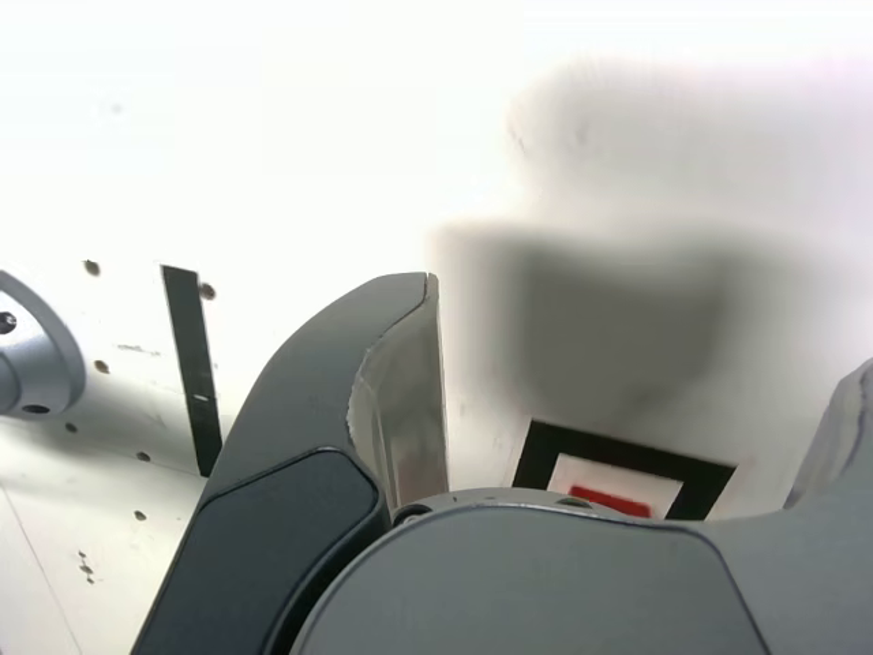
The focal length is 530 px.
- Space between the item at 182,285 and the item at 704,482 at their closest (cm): 17.1 cm
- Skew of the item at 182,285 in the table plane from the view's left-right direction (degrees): 84°
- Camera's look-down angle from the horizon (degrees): 57°
